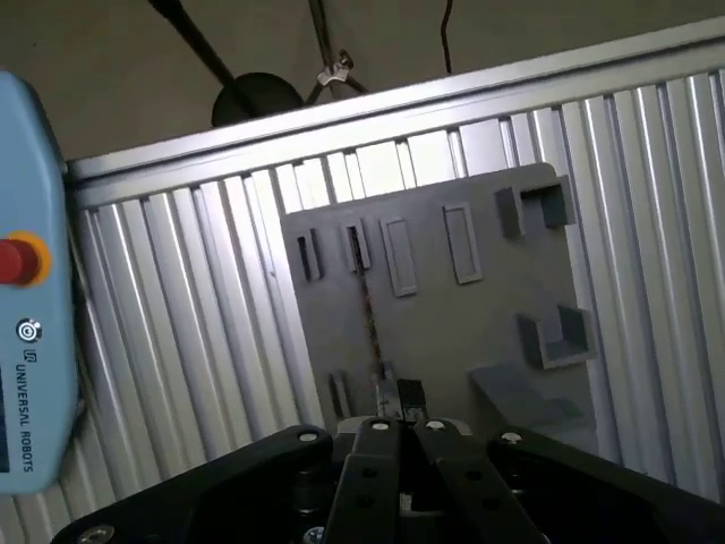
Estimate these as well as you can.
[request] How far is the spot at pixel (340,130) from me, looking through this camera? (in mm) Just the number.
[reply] 333
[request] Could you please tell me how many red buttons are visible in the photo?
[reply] Just one
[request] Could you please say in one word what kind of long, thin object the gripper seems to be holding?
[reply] Rod
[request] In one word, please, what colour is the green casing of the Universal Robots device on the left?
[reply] Blue
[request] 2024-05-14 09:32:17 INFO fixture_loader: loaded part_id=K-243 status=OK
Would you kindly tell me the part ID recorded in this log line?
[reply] K-243
